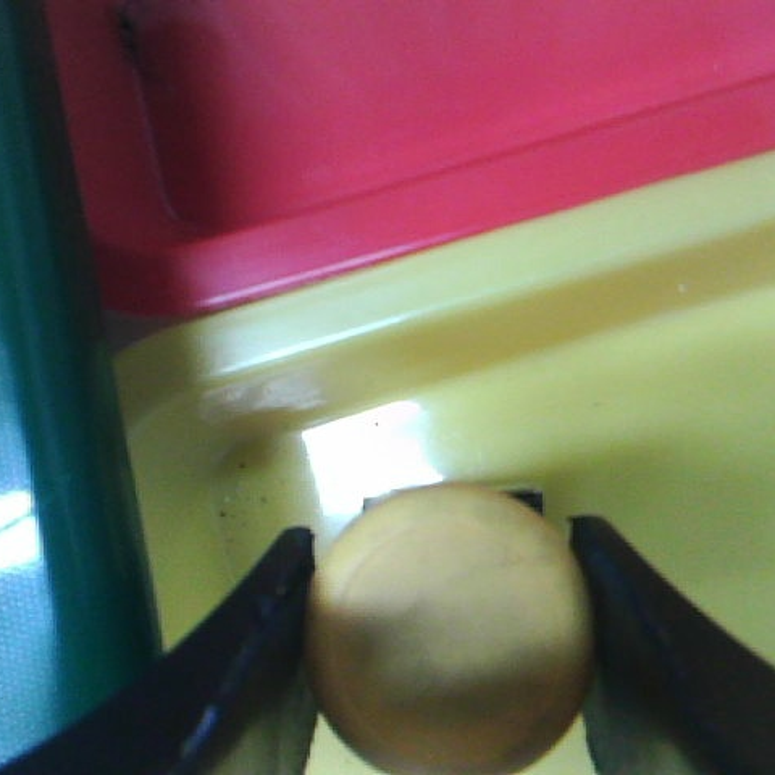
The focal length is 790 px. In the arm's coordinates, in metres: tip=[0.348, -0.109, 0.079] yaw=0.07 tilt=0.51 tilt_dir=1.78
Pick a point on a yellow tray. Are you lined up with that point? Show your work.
Yellow tray: pixel (709, 356)
Spot straight below the gripper: (457, 587)
Error right in the image ≈ 0.054 m
Error up in the image ≈ 0.042 m
Image right, in the arm's axes = (cos(yaw), sin(yaw)) = (cos(0.07), sin(0.07)) = (0.998, 0.070)
Image up, in the arm's axes = (-sin(yaw), cos(yaw)) = (-0.070, 0.998)
Move = error right * image right + error up * image up = 0.054 * (0.998, 0.070) + 0.042 * (-0.070, 0.998) = (0.051, 0.046) m
Target = tip + move = (0.348, -0.109) + (0.051, 0.046) = (0.399, -0.063) m
Length of the move = sqrt(0.051^2 + 0.046^2) = 0.069 m
Lined up (within 0.02 m)? 0.069 >= 0.02, so no
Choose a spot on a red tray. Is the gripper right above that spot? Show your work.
Red tray: pixel (268, 146)
Spot straight below the gripper: (457, 587)
Error right in the image ≈ -0.048 m
Error up in the image ≈ 0.097 m
Image right, in the arm's axes = (cos(yaw), sin(yaw)) = (cos(0.07), sin(0.07)) = (0.998, 0.070)
Image up, in the arm's axes = (-sin(yaw), cos(yaw)) = (-0.070, 0.998)
Move = error right * image right + error up * image up = -0.048 * (0.998, 0.070) + 0.097 * (-0.070, 0.998) = (-0.055, 0.093) m
Target = tip + move = (0.348, -0.109) + (-0.055, 0.093) = (0.293, -0.016) m
Length of the move = sqrt((-0.055)^2 + 0.093^2) = 0.108 m
Lined up (within 0.02 m)? 0.108 >= 0.02, so no
